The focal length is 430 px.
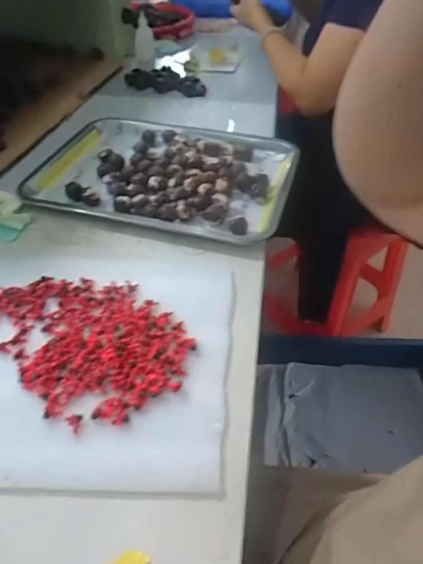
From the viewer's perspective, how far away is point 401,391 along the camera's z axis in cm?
109.0

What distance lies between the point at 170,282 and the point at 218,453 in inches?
7.93

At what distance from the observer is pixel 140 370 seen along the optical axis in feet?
1.254

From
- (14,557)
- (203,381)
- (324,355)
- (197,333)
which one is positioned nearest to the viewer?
(14,557)

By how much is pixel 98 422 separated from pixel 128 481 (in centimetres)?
5.5

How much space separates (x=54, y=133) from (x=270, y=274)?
97.5 centimetres

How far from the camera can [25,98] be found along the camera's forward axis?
0.769m

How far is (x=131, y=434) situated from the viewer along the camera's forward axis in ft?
1.136

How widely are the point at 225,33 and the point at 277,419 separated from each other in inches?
39.01

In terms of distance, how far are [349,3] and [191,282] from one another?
850mm

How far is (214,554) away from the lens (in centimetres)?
29.3

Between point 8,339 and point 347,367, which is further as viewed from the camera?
point 347,367

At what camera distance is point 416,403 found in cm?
106.6

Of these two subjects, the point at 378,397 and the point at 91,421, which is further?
the point at 378,397

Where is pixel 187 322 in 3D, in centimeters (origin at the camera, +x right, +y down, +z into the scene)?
(-2.4, 4.1, 43.2)

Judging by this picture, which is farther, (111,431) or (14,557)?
(111,431)

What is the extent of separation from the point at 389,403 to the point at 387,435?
3.77 inches

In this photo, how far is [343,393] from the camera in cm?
109.6

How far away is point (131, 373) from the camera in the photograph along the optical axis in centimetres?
38.2

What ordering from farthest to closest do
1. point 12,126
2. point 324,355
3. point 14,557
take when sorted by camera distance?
point 324,355 → point 12,126 → point 14,557

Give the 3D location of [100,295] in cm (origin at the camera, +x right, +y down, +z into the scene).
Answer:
(-11.7, 1.4, 45.4)

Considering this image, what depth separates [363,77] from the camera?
18.3cm

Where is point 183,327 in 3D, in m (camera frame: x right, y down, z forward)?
(-0.028, 0.045, 0.427)
